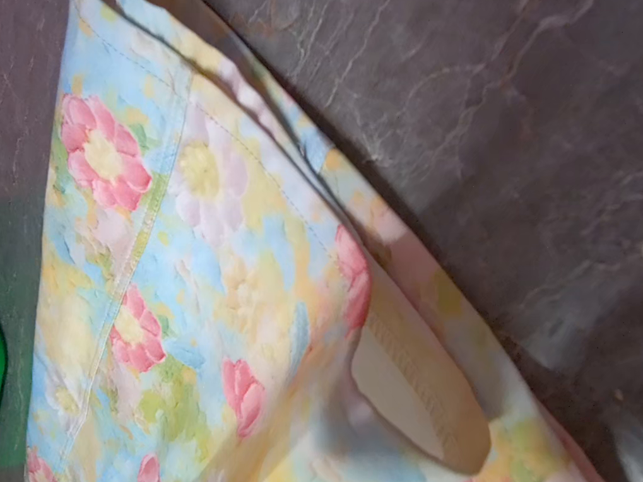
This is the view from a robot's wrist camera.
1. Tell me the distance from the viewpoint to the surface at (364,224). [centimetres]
It's 13.3 centimetres away.
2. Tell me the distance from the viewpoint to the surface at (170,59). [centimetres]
It's 17.0 centimetres away.
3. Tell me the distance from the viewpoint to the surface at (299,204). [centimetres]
It's 14.4 centimetres away.
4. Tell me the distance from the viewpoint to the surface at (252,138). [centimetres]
It's 15.6 centimetres away.
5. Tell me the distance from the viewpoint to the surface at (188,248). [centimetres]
It's 19.0 centimetres away.
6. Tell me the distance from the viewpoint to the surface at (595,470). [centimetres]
It's 9.5 centimetres away.
